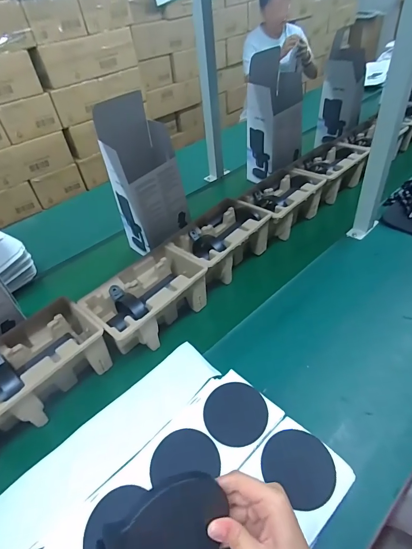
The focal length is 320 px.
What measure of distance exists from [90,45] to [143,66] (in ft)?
1.949

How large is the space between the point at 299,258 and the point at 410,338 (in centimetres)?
49.6

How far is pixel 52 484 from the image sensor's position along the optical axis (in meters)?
0.469

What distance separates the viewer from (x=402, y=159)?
1200mm

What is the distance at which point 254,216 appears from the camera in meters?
0.778

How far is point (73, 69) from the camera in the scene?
1591 mm

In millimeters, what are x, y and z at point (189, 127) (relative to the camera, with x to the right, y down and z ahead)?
(-124, -1123, 2460)

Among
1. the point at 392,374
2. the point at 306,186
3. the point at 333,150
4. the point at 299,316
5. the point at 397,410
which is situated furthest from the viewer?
the point at 333,150

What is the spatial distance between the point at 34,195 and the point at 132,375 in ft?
4.808

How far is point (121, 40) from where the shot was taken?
1681 millimetres

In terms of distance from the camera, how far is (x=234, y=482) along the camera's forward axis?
292mm

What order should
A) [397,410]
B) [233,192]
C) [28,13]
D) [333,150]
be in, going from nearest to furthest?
[397,410] < [333,150] < [233,192] < [28,13]

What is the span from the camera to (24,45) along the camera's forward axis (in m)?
1.451

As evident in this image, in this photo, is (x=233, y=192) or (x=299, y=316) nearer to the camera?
(x=299, y=316)

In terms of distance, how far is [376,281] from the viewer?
0.713 meters

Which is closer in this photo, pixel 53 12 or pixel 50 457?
pixel 50 457

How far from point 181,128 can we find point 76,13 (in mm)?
1035

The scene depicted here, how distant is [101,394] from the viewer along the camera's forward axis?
0.599 meters

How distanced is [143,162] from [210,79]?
371mm

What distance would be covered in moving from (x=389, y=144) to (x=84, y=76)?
1.566 meters

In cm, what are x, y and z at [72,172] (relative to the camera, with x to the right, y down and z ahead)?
(-73.9, -56.5, 177.4)

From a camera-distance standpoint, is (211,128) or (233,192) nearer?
(211,128)

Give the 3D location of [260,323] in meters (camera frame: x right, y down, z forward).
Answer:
(0.117, 0.106, 0.690)
